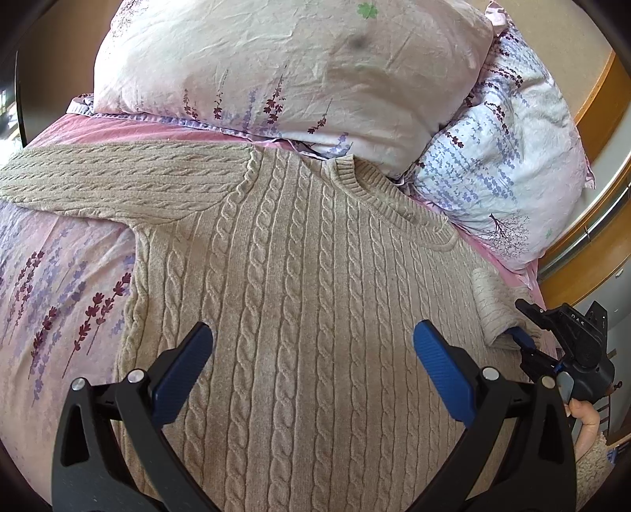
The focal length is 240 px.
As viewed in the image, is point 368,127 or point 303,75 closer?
point 303,75

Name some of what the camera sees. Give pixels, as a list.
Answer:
- pink floral bedsheet [51, 284]
- beige cable-knit sweater [308, 276]

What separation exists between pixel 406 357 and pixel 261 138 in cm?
30.1

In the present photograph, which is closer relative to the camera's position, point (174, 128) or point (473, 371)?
point (473, 371)

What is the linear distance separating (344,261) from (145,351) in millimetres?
174

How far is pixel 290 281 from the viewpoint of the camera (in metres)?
0.18

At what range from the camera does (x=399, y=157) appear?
11.43 inches

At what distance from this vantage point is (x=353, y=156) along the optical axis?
27.4 centimetres

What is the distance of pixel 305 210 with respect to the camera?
232 mm

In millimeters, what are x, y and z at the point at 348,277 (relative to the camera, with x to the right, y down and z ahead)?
(29, 17, 209)

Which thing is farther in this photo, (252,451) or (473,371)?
(252,451)

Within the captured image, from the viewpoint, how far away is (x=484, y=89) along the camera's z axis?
8.81 inches

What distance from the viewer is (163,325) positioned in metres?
0.13

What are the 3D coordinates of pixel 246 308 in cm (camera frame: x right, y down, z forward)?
(-4.5, 3.4, 15.5)

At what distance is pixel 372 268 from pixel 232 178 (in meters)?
0.16

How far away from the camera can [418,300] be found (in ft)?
0.75

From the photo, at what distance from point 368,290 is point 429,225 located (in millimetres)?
185

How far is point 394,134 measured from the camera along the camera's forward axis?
0.26m
